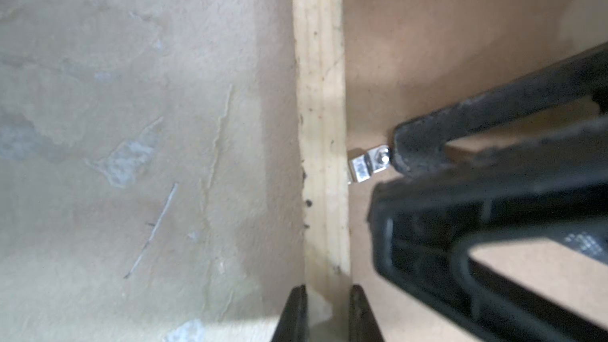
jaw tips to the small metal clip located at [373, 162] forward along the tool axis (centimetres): 2.7
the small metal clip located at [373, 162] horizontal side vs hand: right
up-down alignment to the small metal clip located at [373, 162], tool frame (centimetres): up: 3.8
